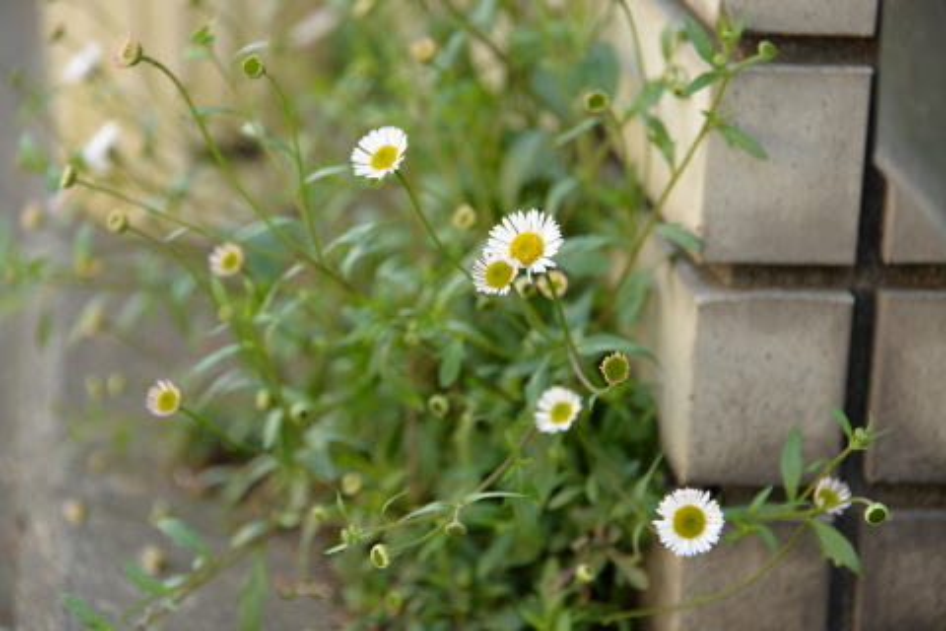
How far back from the lens is the green leaf at (611, 346)? Use a full sentence.
Relative to the camera, the green leaf at (611, 346) sits at a depth of 57.1cm.
i need the depth for the white daisy flower at (688, 521)
Use a full sentence.
From the lens, the white daisy flower at (688, 521) is about 52.9cm away.
Need depth of the narrow leaf at (793, 464) from the camera. Use a full sentence.
The narrow leaf at (793, 464) appears at a camera distance of 55.4cm.
Find out if the thin stem at (718, 594) is farther than 30cm from the camera
True or false?
true
How far does the white daisy flower at (688, 521) sit from the narrow leaf at (793, 464)? Use a full sentence.
The segment joining the narrow leaf at (793, 464) and the white daisy flower at (688, 521) has a length of 4.3cm.
Judging from the image, how far is the thin stem at (718, 594) from the green leaf at (611, 346)? Use a full sentence.
The segment joining the thin stem at (718, 594) and the green leaf at (611, 346) has a length of 7.8cm.
Point (708, 395) — depth? Tell me briefly.
The camera sees point (708, 395) at a depth of 58.6cm.
What's the spatial distance between point (619, 450) and point (832, 495)? Tell me briefly.
Going straight from point (619, 450) to point (832, 495) covers 9.4cm.
